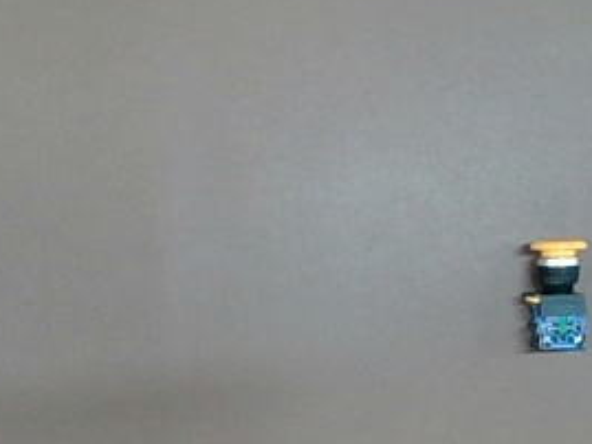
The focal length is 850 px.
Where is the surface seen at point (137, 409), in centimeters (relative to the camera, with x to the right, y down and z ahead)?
(-11.6, 13.8, 61.2)

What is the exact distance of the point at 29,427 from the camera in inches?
24.03

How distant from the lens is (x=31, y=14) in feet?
2.06

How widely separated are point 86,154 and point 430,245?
256mm

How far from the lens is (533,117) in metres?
0.63

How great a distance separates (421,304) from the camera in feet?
2.03

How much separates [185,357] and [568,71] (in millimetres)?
344

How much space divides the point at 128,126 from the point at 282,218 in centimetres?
12.9

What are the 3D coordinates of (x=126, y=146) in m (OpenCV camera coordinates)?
(-0.122, -0.053, 0.624)

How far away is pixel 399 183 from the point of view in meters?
0.62

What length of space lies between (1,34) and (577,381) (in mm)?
487

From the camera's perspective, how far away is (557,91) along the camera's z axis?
0.63 m

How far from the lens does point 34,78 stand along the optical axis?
2.055 ft

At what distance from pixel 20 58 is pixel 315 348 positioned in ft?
0.98

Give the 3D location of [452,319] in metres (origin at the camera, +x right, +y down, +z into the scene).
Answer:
(0.113, 0.072, 0.617)

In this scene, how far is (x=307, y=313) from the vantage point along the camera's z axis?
2.024ft

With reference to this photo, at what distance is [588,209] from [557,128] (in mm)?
63

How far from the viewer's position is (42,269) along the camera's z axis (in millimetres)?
618
